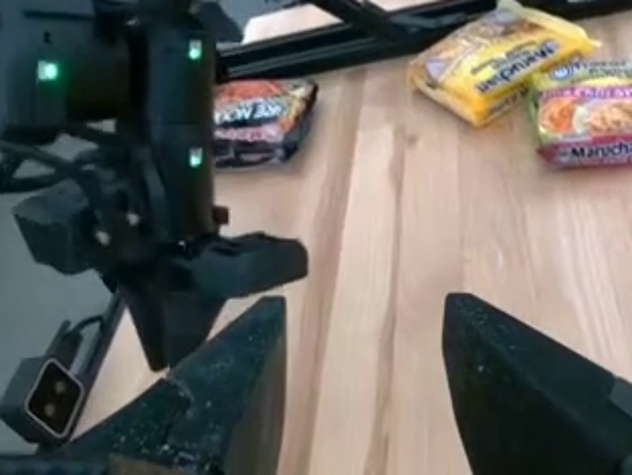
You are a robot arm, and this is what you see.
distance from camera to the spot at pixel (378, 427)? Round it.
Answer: 16 in.
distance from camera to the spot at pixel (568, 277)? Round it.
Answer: 17 in.
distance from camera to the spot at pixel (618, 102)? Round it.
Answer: 19 in.
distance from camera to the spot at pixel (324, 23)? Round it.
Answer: 31 in.
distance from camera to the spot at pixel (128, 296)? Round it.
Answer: 15 in.
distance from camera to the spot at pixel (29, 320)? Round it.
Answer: 73 in.
